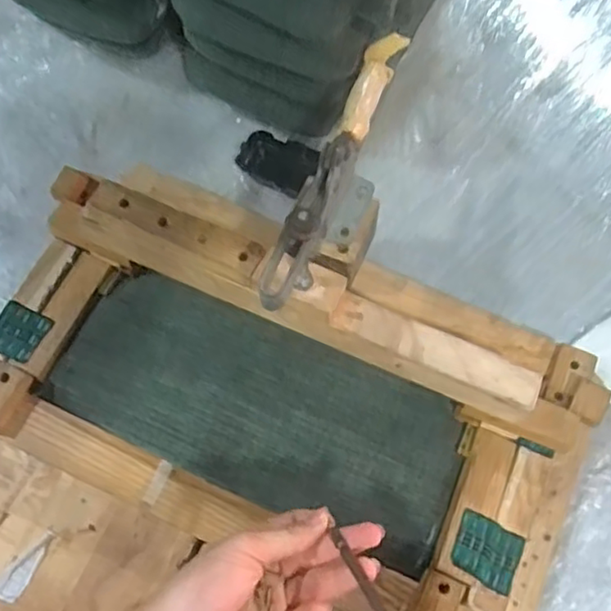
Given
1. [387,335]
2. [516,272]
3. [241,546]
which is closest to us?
[241,546]

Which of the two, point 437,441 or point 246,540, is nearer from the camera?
point 246,540

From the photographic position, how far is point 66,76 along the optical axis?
75.8cm

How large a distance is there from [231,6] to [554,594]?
600mm

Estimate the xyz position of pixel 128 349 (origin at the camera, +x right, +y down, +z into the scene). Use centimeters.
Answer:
(-16.3, 4.0, 60.1)

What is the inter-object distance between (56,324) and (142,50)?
36.1cm

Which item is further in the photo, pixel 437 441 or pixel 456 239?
pixel 456 239

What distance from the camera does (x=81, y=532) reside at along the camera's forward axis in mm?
587

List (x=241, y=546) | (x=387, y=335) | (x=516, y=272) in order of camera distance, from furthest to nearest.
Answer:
(x=516, y=272) > (x=387, y=335) > (x=241, y=546)

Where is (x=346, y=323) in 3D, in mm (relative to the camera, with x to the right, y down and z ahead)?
(33, 14, 525)

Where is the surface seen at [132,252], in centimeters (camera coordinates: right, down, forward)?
(-15.3, -4.7, 57.8)

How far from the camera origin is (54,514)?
0.60 meters

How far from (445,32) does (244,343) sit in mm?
466

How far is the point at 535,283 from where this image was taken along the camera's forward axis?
67.2 centimetres

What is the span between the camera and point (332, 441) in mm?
553

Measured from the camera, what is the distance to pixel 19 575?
1.893ft

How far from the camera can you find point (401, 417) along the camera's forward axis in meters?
0.57

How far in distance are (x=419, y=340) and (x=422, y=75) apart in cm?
38.3

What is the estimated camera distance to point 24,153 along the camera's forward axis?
0.73 meters

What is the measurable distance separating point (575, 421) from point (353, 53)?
373 millimetres

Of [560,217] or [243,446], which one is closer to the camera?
[243,446]

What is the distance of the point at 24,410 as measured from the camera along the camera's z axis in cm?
57.4

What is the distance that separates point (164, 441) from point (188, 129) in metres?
0.37
